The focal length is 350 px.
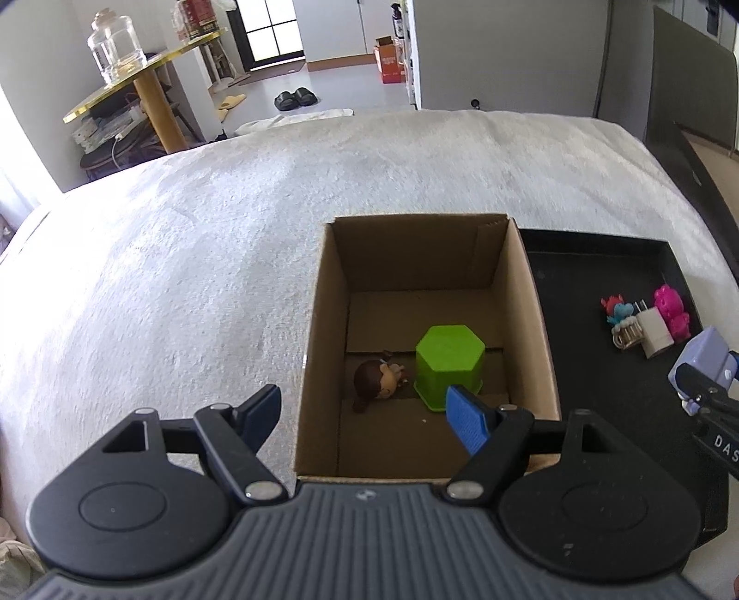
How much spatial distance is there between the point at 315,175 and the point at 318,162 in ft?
0.133

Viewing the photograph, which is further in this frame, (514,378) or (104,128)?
(104,128)

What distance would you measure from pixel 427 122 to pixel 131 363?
1.989ft

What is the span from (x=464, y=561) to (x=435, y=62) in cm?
159.7

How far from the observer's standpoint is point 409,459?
0.240m

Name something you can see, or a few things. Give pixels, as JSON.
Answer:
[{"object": "cardboard box", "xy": [416, 333]}]

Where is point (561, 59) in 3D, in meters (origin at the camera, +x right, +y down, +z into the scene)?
(0.883, -1.109, 1.033)

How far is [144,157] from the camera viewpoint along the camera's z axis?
110.9cm

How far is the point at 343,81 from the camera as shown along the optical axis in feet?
6.221

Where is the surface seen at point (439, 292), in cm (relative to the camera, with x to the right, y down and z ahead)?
(7.2, -1.5, 31.9)

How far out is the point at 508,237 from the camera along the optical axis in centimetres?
25.2

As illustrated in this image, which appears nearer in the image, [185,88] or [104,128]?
[104,128]

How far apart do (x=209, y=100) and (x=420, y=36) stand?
44.45 inches

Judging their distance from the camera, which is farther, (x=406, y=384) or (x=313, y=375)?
(x=406, y=384)

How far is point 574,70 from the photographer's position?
1.061 meters

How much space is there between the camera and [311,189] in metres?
0.477

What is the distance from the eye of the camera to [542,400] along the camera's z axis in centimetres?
18.9

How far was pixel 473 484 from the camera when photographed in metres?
0.062
